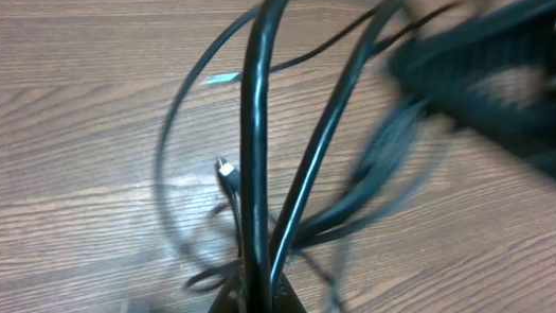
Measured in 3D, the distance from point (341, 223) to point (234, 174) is 14cm.
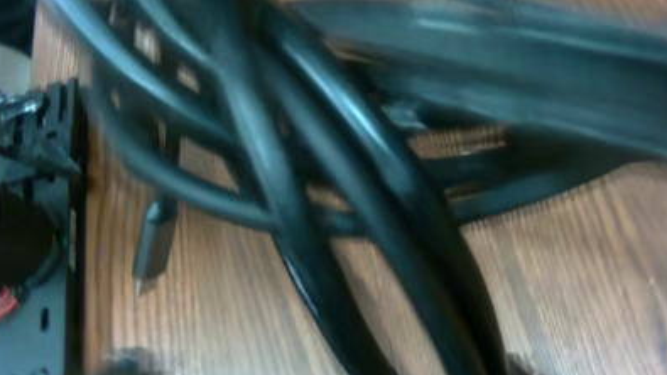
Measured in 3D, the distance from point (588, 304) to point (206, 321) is 24cm.
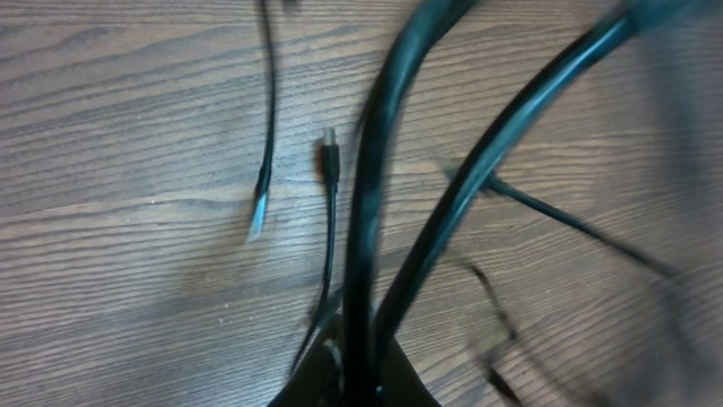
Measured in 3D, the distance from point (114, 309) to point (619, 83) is 52cm.
